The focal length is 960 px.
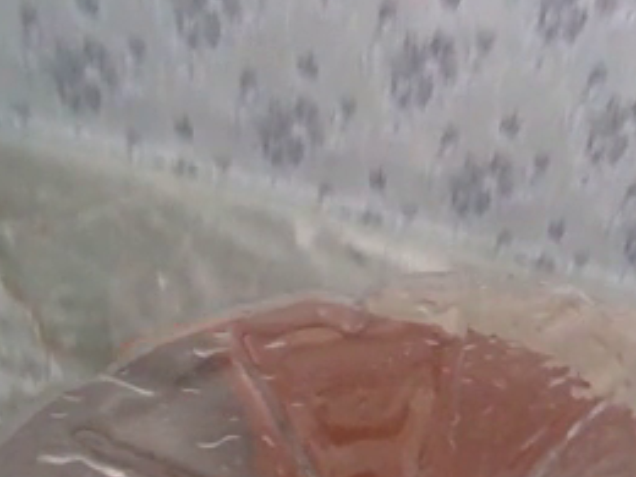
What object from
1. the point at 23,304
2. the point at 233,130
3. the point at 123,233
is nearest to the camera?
the point at 23,304

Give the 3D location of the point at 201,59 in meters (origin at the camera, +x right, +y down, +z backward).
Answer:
(-0.061, -0.093, -0.535)

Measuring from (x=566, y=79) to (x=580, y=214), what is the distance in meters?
0.098

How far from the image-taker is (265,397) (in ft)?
0.324

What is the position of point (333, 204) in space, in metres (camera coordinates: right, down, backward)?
(0.010, -0.019, -0.587)

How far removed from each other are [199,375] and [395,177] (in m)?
0.483

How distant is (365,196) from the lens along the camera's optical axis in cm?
59.0

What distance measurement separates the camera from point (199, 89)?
1.802 ft

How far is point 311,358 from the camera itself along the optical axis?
0.340 ft

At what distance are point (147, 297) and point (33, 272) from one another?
0.057m

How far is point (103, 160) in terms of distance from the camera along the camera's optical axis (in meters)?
0.561

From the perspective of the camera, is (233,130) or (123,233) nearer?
(123,233)

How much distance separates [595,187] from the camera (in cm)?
56.3

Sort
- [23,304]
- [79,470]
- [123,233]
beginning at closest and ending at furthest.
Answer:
[79,470], [23,304], [123,233]

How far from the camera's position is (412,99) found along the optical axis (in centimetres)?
53.6

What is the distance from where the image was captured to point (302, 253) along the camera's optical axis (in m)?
0.549

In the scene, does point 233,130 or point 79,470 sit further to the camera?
point 233,130

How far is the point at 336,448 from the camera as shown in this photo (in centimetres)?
9.4

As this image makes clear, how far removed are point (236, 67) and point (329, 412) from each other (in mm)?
453

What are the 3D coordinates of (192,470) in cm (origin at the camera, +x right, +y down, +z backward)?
(-1.2, 2.2, -9.0)

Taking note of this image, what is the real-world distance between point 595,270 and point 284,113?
22.2 centimetres

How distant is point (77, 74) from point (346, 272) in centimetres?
18.2
